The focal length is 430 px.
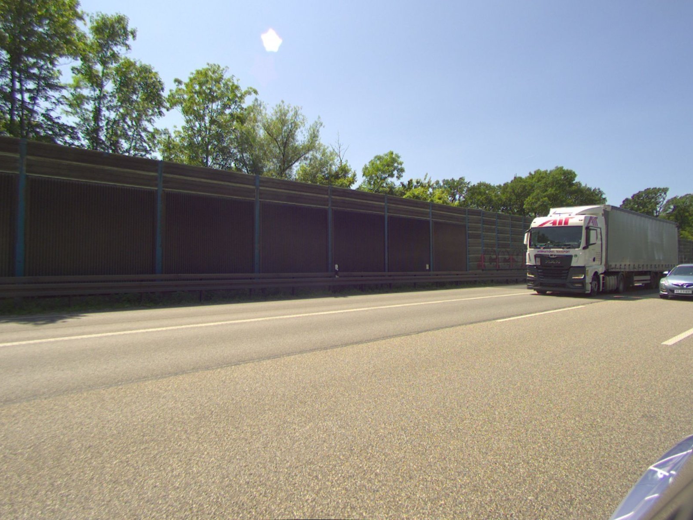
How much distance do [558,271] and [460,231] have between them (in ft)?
29.3

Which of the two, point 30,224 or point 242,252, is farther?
point 242,252

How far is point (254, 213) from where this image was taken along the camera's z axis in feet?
56.9

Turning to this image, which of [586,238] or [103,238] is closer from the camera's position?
[103,238]

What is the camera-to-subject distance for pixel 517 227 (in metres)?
33.1

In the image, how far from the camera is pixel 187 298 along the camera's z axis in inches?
571

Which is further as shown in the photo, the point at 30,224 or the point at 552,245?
the point at 552,245

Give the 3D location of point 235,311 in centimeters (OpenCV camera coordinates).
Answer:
(-314, 140, 1196)

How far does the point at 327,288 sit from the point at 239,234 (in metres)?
4.66

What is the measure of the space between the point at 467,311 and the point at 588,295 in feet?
31.6

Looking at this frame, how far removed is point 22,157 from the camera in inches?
470

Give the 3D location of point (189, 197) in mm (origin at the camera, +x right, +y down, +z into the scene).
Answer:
(-5765, -2196, 15355)

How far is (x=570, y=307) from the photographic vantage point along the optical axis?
46.6 feet

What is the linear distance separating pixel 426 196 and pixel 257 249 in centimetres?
1580

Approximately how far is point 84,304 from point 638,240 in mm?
25163

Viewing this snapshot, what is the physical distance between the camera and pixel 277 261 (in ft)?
58.9

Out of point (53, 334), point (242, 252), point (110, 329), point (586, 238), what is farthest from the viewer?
point (586, 238)

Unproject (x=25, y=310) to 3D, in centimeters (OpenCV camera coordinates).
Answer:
(-857, 129, 1095)

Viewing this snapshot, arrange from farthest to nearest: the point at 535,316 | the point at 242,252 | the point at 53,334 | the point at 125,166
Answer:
the point at 242,252 → the point at 125,166 → the point at 535,316 → the point at 53,334

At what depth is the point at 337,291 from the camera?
19.3m

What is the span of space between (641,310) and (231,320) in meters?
12.2

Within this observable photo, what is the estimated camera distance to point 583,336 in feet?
28.4

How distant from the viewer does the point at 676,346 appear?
7.79 m
